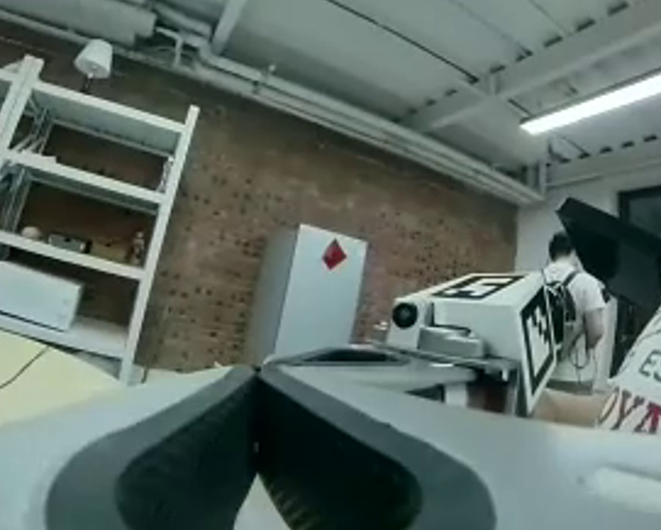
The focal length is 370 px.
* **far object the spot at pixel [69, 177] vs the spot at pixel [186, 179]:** The spot at pixel [186, 179]
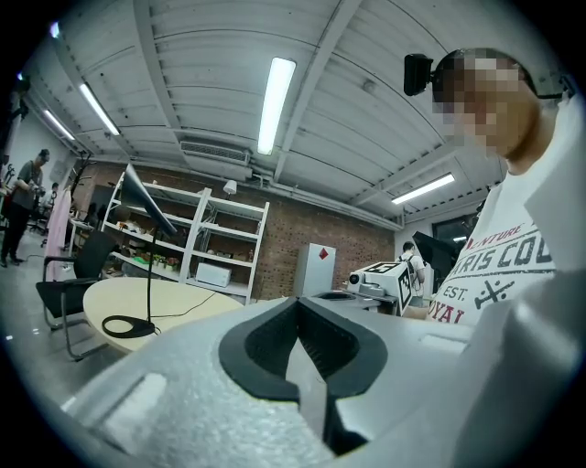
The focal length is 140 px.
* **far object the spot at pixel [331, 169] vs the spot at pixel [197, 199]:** The spot at pixel [331, 169]
